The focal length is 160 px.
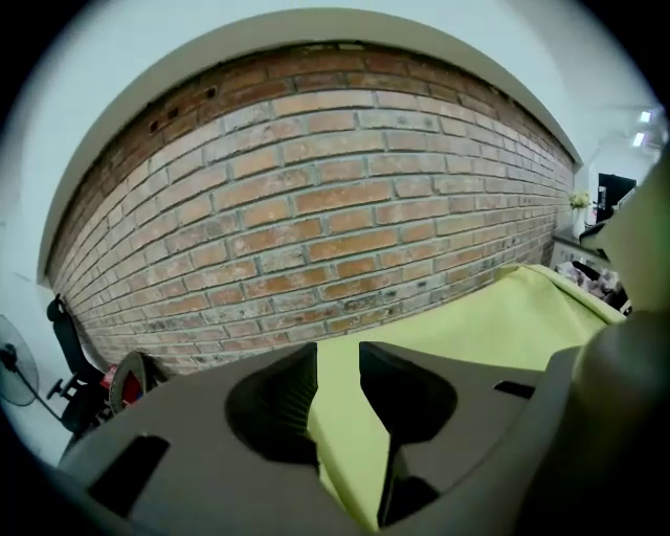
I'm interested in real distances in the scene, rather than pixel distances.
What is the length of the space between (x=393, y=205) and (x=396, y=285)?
222 mm

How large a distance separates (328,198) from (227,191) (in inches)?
9.02

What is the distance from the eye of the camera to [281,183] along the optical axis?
0.309 metres

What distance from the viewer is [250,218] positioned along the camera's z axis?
1.060 ft

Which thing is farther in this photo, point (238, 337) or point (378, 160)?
point (238, 337)

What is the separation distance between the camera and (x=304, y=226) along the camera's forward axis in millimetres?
349

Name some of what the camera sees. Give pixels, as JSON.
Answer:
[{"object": "tablecloth", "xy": [492, 313]}]

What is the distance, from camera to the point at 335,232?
365 mm

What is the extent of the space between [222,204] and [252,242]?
0.373ft

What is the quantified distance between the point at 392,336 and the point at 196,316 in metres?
0.550

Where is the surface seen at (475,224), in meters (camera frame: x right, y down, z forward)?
(0.466, -0.140, 0.416)

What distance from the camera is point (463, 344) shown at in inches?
8.93

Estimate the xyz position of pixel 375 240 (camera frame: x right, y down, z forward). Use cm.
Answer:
(9.8, -6.6, 38.5)

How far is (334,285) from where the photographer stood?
0.410 m

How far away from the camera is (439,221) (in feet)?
1.289

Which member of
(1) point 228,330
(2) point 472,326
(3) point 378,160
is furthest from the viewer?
(1) point 228,330

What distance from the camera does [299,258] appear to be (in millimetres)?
372

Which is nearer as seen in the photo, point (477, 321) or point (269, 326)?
point (477, 321)
